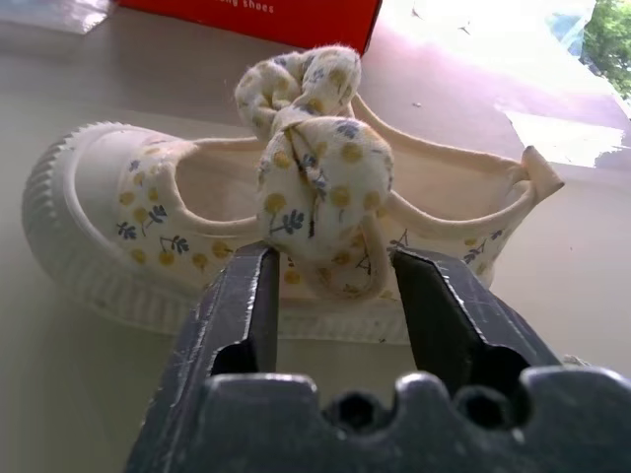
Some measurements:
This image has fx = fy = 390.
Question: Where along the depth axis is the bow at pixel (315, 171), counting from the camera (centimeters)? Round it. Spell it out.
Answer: nine centimetres

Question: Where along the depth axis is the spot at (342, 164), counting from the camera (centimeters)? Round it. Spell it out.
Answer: nine centimetres

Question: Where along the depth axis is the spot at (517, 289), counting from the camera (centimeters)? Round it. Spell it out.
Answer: nineteen centimetres

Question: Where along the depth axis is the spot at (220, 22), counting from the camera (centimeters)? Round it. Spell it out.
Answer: thirty-three centimetres

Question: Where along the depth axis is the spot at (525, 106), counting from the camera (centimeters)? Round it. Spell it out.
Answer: thirty-five centimetres

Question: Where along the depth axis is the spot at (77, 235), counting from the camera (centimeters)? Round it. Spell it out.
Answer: thirteen centimetres

